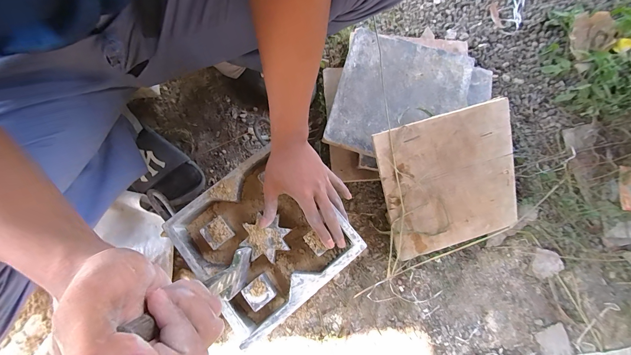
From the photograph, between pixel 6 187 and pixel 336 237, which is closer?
pixel 6 187

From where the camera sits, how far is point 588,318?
52.7cm

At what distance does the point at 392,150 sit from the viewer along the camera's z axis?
0.49m

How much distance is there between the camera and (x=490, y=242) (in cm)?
56.6

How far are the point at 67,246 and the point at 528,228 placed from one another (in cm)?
70.8

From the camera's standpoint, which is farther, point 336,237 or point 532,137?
point 532,137

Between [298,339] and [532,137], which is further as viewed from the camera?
[532,137]

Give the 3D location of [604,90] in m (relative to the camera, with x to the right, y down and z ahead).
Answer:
(0.593, -0.178, 0.577)

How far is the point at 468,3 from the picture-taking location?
64.9 centimetres

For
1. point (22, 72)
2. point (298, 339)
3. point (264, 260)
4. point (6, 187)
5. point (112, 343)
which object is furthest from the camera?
point (298, 339)

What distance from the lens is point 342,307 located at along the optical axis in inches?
21.03

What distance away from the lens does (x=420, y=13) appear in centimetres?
65.6

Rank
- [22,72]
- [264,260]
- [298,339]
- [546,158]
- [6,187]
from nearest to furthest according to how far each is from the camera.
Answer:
[6,187] → [22,72] → [264,260] → [298,339] → [546,158]

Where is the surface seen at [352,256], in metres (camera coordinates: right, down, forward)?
(0.055, 0.120, 0.425)

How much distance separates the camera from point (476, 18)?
2.109 ft

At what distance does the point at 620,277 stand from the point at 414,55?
59.0 cm

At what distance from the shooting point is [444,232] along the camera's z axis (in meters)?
0.53

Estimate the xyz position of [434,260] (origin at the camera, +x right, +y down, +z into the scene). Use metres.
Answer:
(0.237, 0.164, 0.557)

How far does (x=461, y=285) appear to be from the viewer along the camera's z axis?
1.805 feet

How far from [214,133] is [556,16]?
78.8 cm

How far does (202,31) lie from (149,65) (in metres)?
0.10

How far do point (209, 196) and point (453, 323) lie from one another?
1.659ft

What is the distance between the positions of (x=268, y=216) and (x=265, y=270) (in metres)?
0.10
